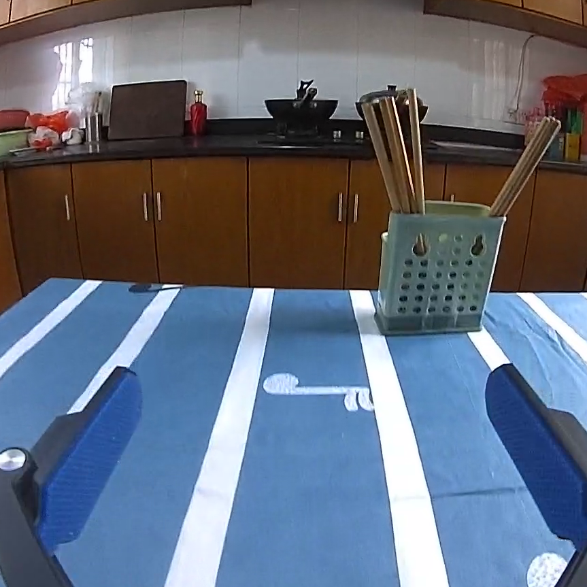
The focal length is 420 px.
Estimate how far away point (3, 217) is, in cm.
146.7
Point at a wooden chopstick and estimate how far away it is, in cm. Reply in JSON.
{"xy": [368, 107], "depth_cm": 35.2}
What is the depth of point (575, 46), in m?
1.847
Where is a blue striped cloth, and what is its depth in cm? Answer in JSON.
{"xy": [315, 503], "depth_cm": 23.7}
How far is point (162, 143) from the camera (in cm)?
168.0
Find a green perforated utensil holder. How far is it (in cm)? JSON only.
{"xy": [439, 255], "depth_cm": 43.1}
